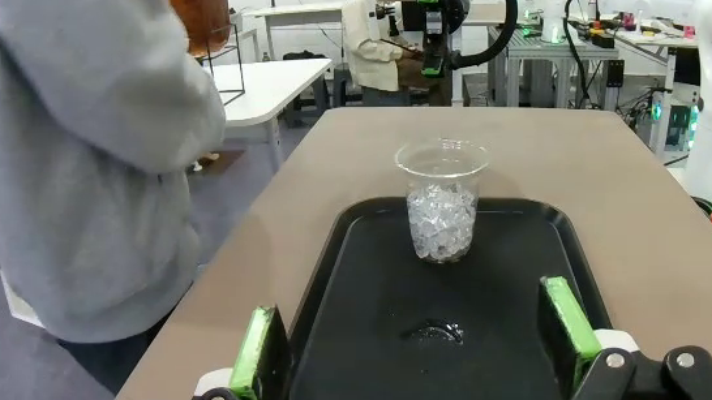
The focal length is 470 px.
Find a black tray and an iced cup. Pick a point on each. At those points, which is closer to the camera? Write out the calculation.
Black tray: pixel (419, 356), depth ≈ 35.7 cm
Iced cup: pixel (442, 222), depth ≈ 43.6 cm
Comparison: 35.7 < 43.6
Closer: black tray
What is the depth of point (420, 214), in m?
0.442
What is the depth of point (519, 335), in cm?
37.0
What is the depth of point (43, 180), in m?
0.353
